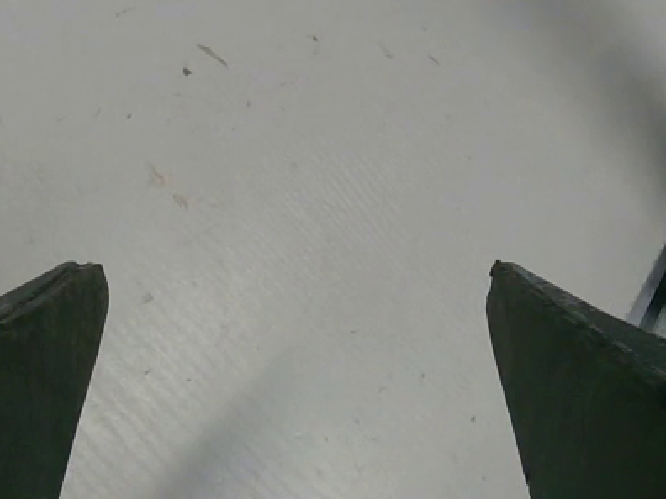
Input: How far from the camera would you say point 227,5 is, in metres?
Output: It's roughly 0.296 metres from the lens.
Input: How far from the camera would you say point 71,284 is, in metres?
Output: It's roughly 0.128 metres from the lens.
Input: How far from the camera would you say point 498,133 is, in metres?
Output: It's roughly 0.356 metres from the lens.
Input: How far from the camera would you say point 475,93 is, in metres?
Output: It's roughly 0.358 metres from the lens.
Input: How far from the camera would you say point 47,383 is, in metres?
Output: It's roughly 0.117 metres from the lens.
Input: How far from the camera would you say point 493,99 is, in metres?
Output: It's roughly 0.362 metres from the lens.
